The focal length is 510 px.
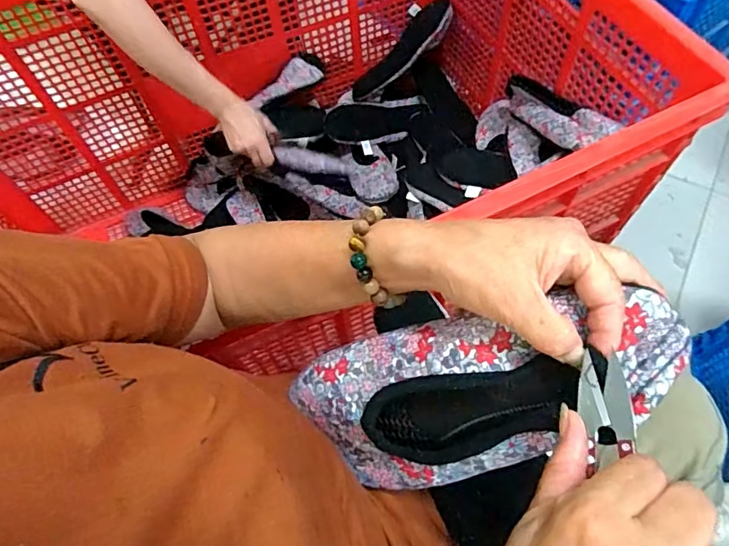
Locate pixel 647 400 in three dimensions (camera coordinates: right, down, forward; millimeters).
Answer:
(142, 64, 254)

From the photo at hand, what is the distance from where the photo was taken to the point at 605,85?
72.6 cm

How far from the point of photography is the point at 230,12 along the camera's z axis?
89.8 centimetres

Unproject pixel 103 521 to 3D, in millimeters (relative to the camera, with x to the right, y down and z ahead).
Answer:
(-108, 102, 208)

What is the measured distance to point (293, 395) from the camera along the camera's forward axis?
0.371 m

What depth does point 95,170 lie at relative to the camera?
1.038 metres

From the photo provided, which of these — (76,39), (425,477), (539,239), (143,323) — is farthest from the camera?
(76,39)

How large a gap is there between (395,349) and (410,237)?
0.082 m

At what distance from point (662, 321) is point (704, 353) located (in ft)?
2.679

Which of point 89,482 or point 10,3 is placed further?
point 10,3

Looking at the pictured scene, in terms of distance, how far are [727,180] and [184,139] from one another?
1217mm

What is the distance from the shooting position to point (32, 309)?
0.803 ft

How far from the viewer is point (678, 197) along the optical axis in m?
1.140

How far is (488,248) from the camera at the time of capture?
0.253 m

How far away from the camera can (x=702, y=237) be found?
3.559 feet

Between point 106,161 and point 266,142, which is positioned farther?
point 106,161

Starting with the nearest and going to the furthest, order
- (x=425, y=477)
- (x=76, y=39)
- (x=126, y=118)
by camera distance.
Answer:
(x=425, y=477) → (x=76, y=39) → (x=126, y=118)

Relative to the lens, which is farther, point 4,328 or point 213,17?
point 213,17

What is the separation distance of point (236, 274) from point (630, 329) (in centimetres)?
24.8

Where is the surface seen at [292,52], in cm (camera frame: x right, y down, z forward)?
(-14.5, -44.4, 101.5)

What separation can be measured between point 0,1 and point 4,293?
72.6cm

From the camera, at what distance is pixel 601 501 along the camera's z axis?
0.198m

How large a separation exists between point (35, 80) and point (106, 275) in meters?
0.749
